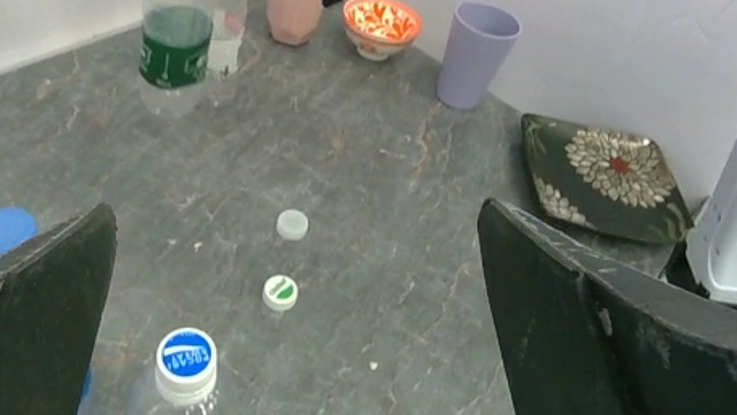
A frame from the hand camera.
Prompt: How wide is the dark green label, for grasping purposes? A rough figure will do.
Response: Maybe 2 in.

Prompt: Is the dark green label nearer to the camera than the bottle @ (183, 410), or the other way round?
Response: The bottle is nearer the lens.

